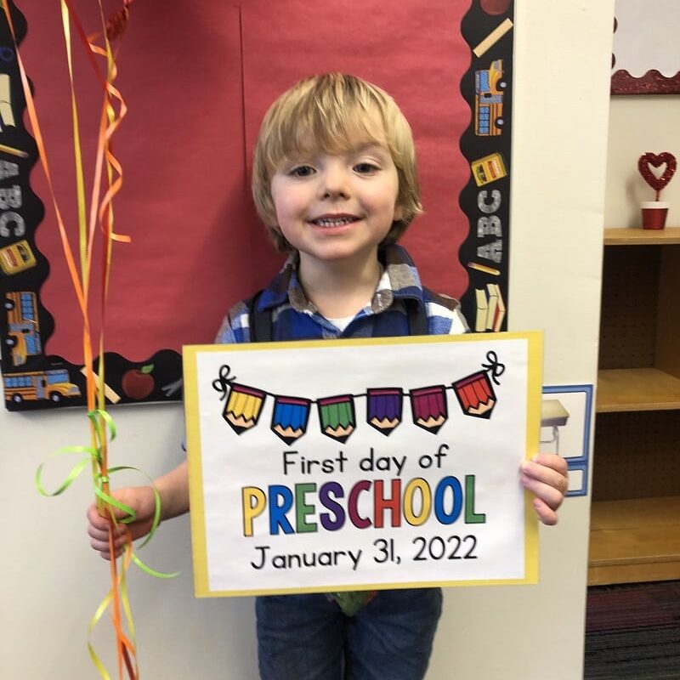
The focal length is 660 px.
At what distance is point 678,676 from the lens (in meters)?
1.43

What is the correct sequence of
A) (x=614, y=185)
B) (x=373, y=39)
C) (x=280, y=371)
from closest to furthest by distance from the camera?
(x=280, y=371) → (x=373, y=39) → (x=614, y=185)

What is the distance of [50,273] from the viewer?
89 centimetres

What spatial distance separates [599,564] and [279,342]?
147 centimetres

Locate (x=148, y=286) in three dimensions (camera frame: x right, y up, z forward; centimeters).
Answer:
(-27, 7, 92)

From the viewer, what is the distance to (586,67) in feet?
3.11

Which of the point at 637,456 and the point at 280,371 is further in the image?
the point at 637,456

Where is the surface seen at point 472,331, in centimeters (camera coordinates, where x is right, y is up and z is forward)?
(20, 1, 99)

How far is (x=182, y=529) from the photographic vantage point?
100cm

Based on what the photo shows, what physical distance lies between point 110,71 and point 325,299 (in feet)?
1.12

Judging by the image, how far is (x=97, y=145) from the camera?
88 cm

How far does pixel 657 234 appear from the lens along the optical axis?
1.70m

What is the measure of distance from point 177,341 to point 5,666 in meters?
0.57

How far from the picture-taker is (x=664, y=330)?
6.31 feet

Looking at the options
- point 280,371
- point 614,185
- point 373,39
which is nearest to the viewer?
point 280,371

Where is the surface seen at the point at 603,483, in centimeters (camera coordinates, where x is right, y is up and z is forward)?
(81, -44, 203)

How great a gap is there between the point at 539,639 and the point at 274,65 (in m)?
1.01

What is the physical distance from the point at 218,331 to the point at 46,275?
244mm

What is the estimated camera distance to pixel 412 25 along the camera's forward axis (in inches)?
35.4

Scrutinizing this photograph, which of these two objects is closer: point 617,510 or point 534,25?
point 534,25

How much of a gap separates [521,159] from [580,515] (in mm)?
583

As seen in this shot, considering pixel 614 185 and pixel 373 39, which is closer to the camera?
pixel 373 39

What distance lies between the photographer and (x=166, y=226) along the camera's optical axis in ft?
2.97
